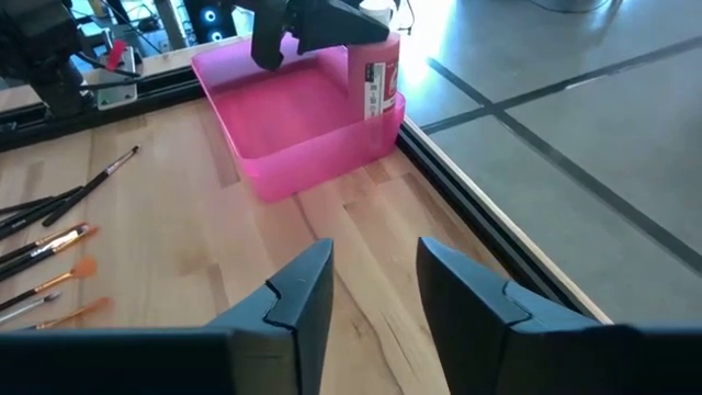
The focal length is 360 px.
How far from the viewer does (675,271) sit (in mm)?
1199

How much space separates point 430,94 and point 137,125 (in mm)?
1767

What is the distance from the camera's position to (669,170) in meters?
1.507

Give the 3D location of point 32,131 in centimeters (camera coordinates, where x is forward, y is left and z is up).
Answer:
(46.2, 41.4, 8.2)

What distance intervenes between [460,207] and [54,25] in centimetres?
49.7

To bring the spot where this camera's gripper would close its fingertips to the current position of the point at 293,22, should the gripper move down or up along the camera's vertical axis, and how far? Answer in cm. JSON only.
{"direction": "up", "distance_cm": 15.5}

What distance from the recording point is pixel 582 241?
1.300m

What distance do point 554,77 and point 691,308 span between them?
55.39 inches

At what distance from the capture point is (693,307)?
111.2 centimetres

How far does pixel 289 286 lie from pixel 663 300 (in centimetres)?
151.0

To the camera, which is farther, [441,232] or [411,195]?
[411,195]

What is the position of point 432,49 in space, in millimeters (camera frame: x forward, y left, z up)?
(2372, -559, 961)

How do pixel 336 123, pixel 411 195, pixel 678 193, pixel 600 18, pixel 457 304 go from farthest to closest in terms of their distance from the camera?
1. pixel 600 18
2. pixel 678 193
3. pixel 336 123
4. pixel 411 195
5. pixel 457 304

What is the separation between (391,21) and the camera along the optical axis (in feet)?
1.067

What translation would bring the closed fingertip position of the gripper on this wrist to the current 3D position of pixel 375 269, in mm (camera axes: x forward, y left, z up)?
(208, -13, -48)

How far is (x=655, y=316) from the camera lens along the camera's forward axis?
1102 mm

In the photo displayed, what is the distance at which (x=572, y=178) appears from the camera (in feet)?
4.975

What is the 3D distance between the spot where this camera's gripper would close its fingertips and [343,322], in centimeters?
19.7

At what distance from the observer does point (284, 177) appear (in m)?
0.357

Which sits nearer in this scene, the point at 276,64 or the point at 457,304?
the point at 457,304

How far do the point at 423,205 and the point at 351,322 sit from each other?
0.140m

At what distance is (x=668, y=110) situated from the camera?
177.9 cm

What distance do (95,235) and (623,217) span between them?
165.7cm

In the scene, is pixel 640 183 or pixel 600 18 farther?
pixel 600 18

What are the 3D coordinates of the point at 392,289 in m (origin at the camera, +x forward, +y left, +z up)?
(0.304, -0.037, -0.081)

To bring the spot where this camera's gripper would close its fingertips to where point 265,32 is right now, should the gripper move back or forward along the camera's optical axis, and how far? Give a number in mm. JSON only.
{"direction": "forward", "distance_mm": 146}

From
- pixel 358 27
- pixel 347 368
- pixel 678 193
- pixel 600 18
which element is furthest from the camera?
pixel 600 18
